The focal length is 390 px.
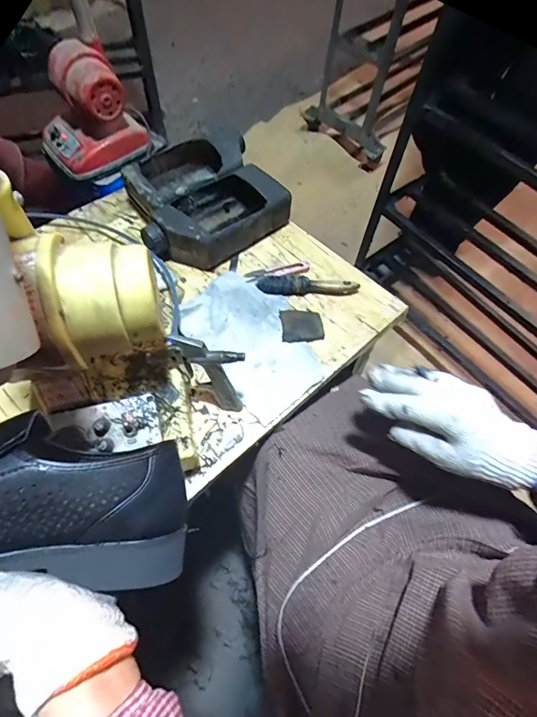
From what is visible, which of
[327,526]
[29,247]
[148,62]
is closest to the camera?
[29,247]

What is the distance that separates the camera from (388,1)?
1.30 metres

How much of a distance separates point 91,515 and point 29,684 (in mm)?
87

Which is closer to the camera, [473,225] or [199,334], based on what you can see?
[199,334]

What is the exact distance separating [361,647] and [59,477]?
29.1cm

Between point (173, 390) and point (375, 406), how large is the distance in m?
0.22

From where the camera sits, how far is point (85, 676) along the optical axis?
210 millimetres

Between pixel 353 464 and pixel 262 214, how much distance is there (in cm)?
39.6

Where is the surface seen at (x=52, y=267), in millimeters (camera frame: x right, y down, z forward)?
(-173, -73, 310)

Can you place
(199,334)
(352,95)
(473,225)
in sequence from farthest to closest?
(352,95) → (473,225) → (199,334)

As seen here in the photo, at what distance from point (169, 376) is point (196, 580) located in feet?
1.85

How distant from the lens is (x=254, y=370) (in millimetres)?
512

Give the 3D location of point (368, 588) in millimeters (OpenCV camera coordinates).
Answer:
(98, 226, 381)

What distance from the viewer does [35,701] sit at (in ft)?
0.68

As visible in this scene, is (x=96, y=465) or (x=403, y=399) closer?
(x=96, y=465)

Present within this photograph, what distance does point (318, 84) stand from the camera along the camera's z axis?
165.6 cm

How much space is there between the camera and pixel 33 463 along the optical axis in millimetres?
243

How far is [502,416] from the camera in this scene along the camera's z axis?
0.37 m

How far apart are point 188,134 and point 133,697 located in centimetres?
193.2

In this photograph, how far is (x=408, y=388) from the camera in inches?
15.60

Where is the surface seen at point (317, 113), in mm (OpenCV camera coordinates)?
(218, -1081, 1714)

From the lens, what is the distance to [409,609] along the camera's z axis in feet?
1.06

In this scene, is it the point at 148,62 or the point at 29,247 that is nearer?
the point at 29,247
